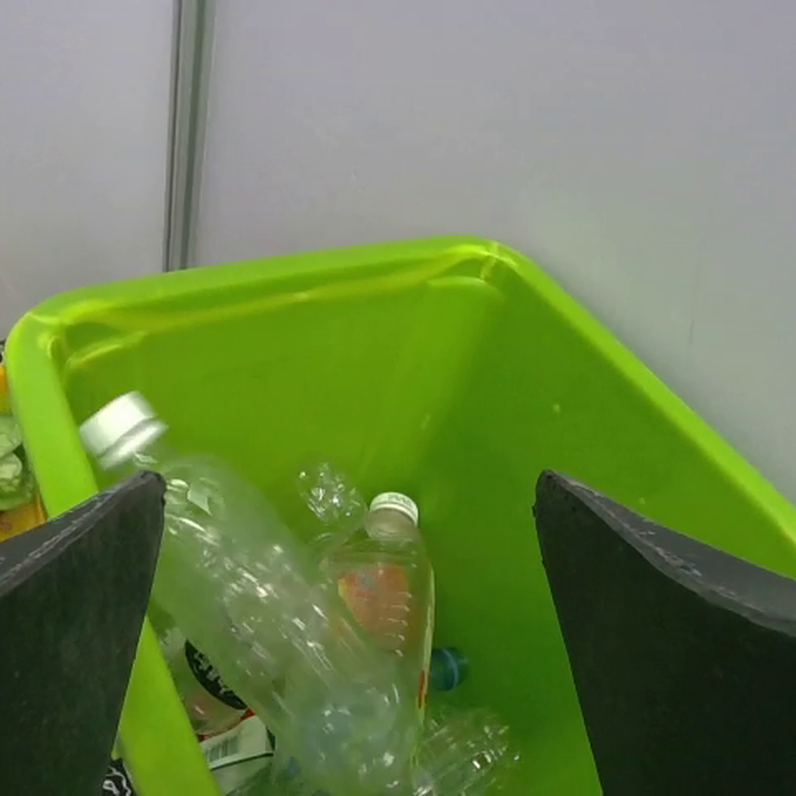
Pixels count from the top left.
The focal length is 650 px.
(1) Scanning the photo from top to bottom, which of the bottle at (x=378, y=567) or the white cap at (x=125, y=423) would you reach last?
Solution: the bottle
(2) If the white cap at (x=125, y=423) were stacked directly on top of the bottle at (x=378, y=567), which way would the white cap at (x=125, y=423) have to shift sideways in the image: left or right?
Solution: right
(3) Were the photo reflected across its vertical midline, where would the white cap at (x=125, y=423) end up, left or right?
Solution: right
(4) If the bottle at (x=378, y=567) and the white cap at (x=125, y=423) were slid sideways until both sat on one line of sight from the camera, which would block the view of the other, the bottle at (x=378, y=567) or the white cap at (x=125, y=423)?
Solution: the white cap
(5) Starting a slow downward pan at the top of the picture, which would a viewer see before the other: the bottle at (x=378, y=567) or the white cap at (x=125, y=423)?
Solution: the white cap
